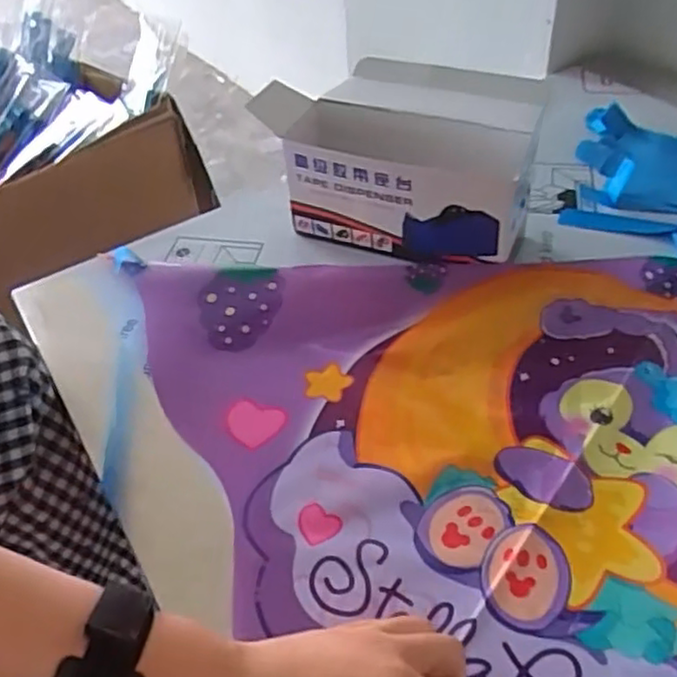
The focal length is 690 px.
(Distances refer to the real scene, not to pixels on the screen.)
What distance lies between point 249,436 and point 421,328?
0.543 ft

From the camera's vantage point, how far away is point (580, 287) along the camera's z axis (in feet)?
1.92

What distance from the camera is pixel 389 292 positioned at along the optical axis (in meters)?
0.58

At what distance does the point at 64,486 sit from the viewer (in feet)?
1.83

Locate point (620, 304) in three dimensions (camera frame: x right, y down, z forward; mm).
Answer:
(236, -28, 574)

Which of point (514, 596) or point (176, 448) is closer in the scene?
point (514, 596)

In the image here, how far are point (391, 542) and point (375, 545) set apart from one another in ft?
0.03

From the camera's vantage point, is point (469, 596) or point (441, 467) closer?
point (469, 596)

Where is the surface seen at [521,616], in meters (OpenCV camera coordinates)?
(0.105, 0.161, 0.400)

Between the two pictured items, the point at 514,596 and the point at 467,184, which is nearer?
the point at 514,596

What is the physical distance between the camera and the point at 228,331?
578mm

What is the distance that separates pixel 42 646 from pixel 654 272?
1.770ft

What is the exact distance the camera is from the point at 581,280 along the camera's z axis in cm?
58.7

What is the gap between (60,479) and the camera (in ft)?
1.82

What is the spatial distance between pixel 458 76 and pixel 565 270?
8.81 inches

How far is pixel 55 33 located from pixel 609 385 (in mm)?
1123

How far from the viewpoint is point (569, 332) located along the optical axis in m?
0.56

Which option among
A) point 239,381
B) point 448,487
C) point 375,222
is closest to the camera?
point 448,487

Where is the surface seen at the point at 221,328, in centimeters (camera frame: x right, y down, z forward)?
(-9.9, -0.9, 58.1)

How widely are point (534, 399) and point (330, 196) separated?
0.843 feet

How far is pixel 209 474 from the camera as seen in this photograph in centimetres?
48.5

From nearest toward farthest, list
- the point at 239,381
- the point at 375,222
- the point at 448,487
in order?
the point at 448,487
the point at 239,381
the point at 375,222

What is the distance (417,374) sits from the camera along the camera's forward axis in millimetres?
533
